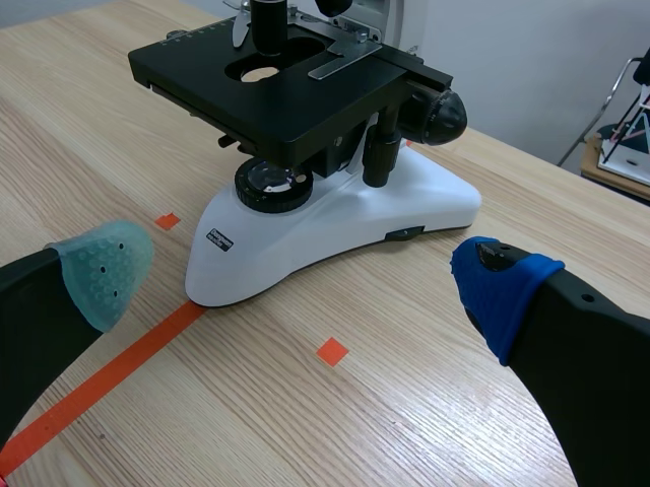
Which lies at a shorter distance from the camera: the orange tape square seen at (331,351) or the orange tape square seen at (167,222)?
orange tape square seen at (331,351)
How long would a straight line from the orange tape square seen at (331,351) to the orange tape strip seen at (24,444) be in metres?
0.220
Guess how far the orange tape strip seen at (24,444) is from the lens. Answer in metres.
0.263
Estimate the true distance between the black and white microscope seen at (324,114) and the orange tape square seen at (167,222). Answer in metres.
0.252
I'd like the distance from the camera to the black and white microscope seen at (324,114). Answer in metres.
0.217
